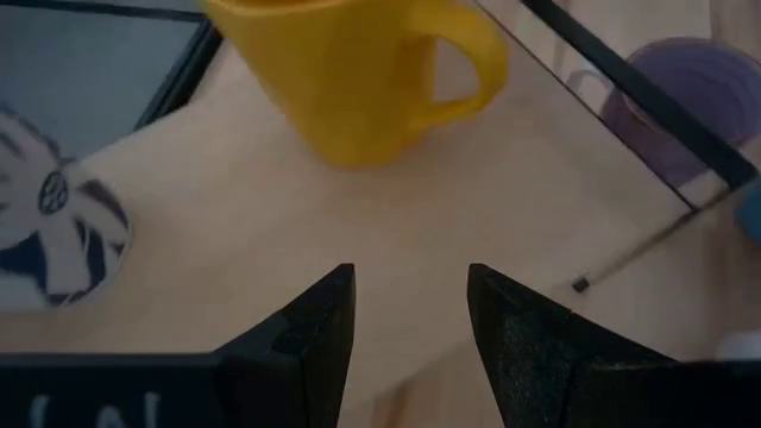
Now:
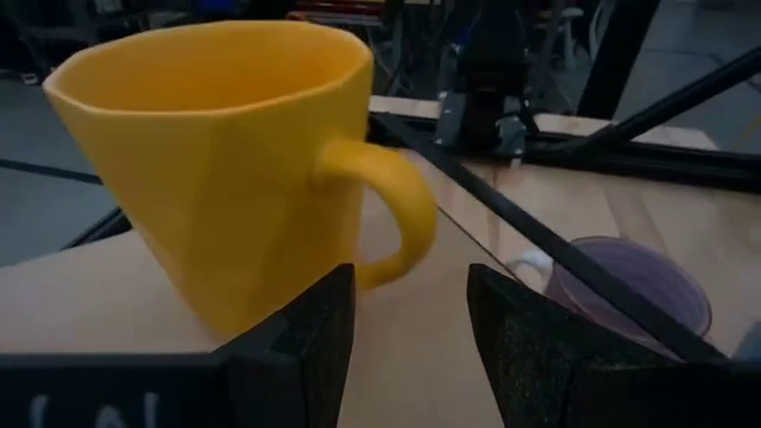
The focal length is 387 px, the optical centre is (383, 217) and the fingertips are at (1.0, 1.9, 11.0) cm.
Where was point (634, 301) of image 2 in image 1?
[686, 126]
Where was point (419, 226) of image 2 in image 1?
[493, 76]
